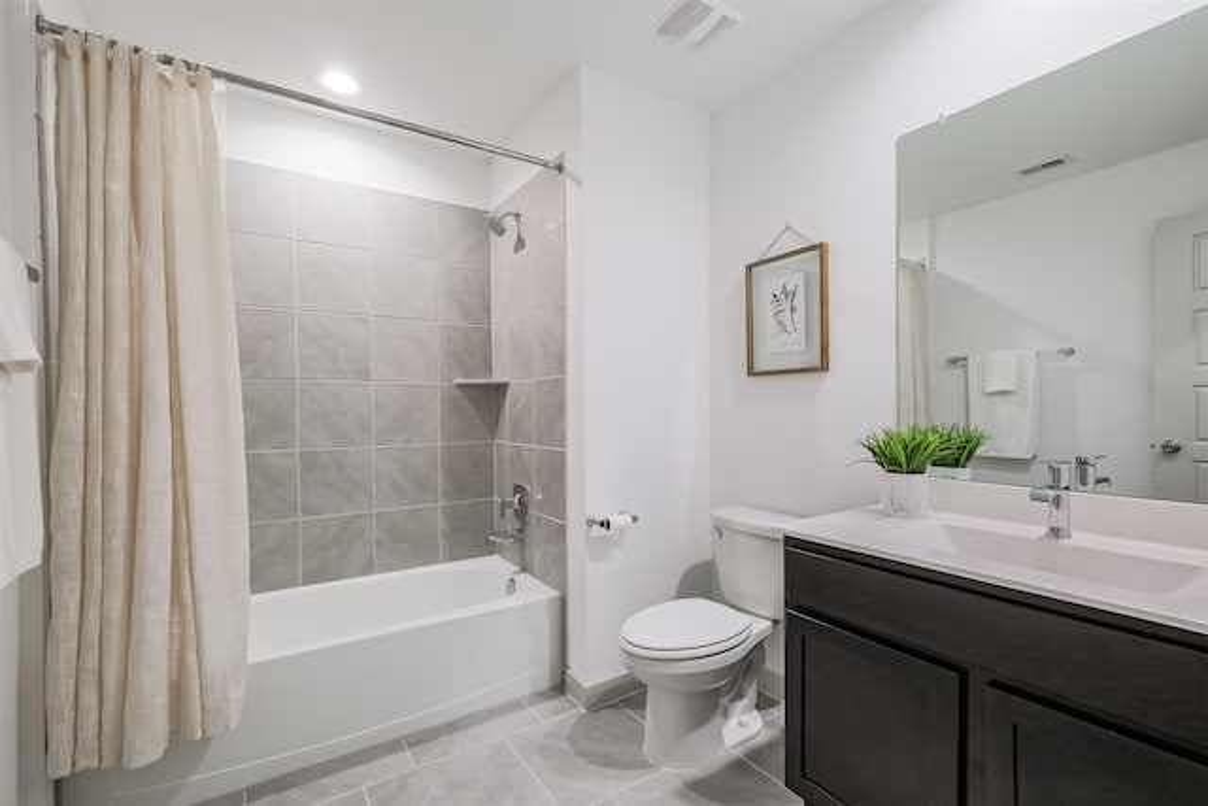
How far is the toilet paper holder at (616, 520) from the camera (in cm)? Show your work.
Edges: (587, 526), (639, 518)
Actual span ~ 21.1 cm
Apparent span = sqrt((639 - 587)**2 + (526 - 518)**2) = 53 px
Focal length ~ 530 px
Depth = focal length * actual span / apparent span = 530 * 21.1 / 53 = 211.0 cm
